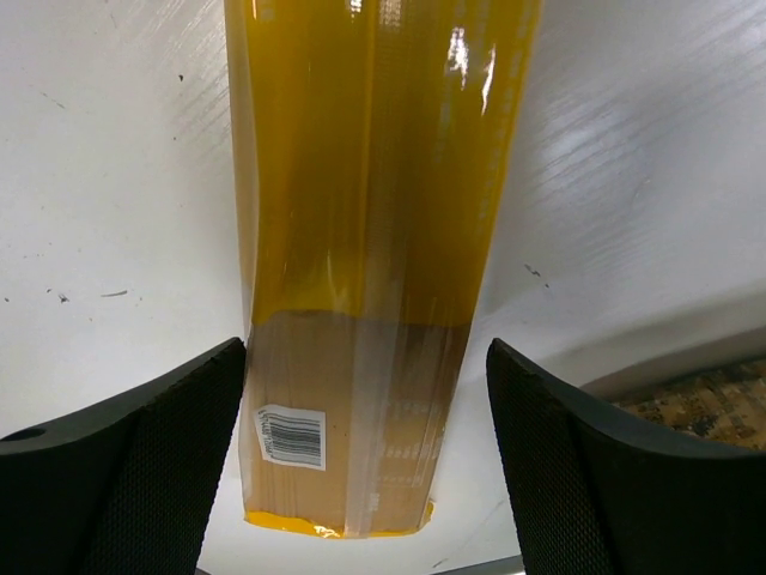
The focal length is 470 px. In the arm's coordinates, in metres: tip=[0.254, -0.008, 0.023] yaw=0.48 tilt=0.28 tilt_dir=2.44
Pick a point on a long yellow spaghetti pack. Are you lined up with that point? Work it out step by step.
Long yellow spaghetti pack: pixel (376, 107)
Going straight down, the gripper lands at: (363, 344)
Gap right in the image ~ 0.006 m
Gap up in the image ~ 0.076 m
Image right, in the arm's axes = (cos(yaw), sin(yaw)) = (cos(0.48), sin(0.48)) = (0.887, 0.462)
Image up, in the arm's axes = (-sin(yaw), cos(yaw)) = (-0.462, 0.887)
Move = gap right * image right + gap up * image up = 0.006 * (0.887, 0.462) + 0.076 * (-0.462, 0.887) = (-0.030, 0.070) m
Goal = tip + move = (0.254, -0.008) + (-0.030, 0.070) = (0.224, 0.062) m
Distance to move = sqrt((-0.030)**2 + 0.070**2) = 0.076 m
Lined up (within 0.02 m)? 0.076 >= 0.02, so no
